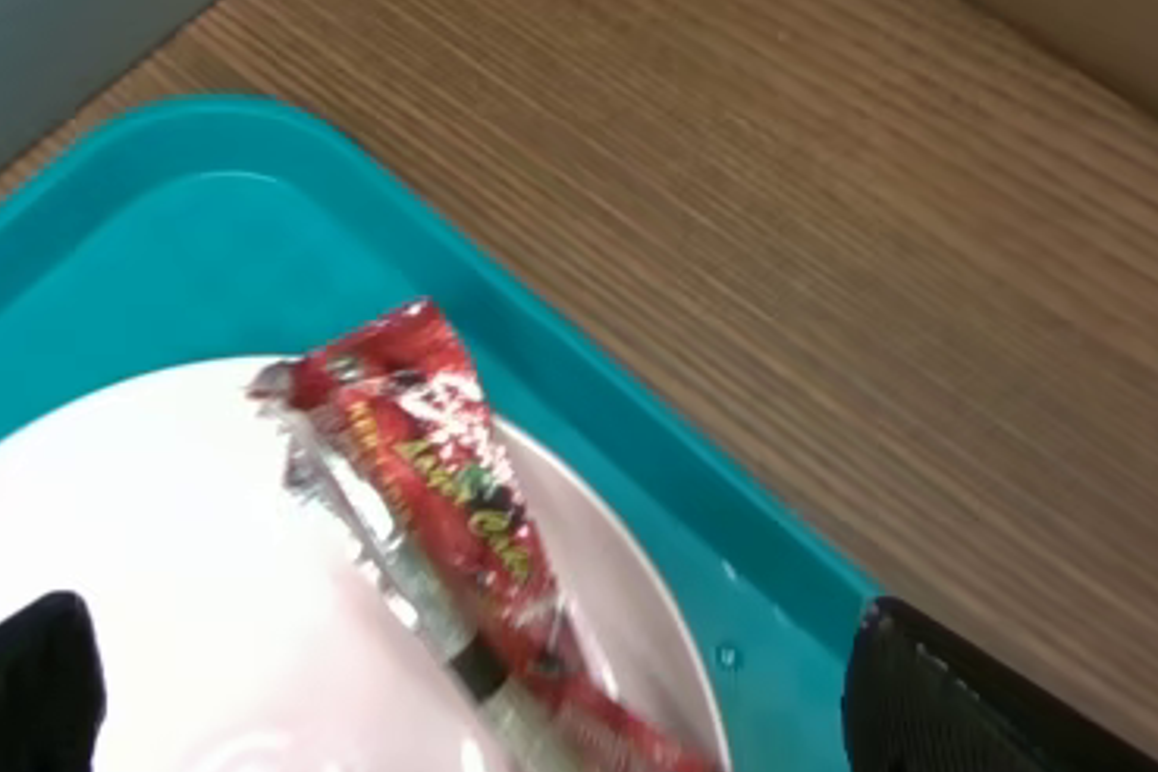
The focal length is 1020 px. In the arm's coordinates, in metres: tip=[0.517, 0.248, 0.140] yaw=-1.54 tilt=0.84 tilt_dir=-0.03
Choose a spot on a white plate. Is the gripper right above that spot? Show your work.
White plate: pixel (293, 735)
Spot straight below the gripper: (426, 688)
Error right in the image ~ -0.028 m
Error up in the image ~ -0.009 m
Image right, in the arm's axes = (cos(yaw), sin(yaw)) = (cos(-1.54), sin(-1.54)) = (0.031, -1.000)
Image up, in the arm's axes = (-sin(yaw), cos(yaw)) = (1.000, 0.031)
Move = error right * image right + error up * image up = -0.028 * (0.031, -1.000) + (-0.009) * (1.000, 0.031) = (-0.010, 0.028) m
Target = tip + move = (0.517, 0.248) + (-0.010, 0.028) = (0.507, 0.276) m
Distance to move = sqrt((-0.010)**2 + 0.028**2) = 0.030 m
Lined up (within 0.02 m)? 0.030 >= 0.02, so no
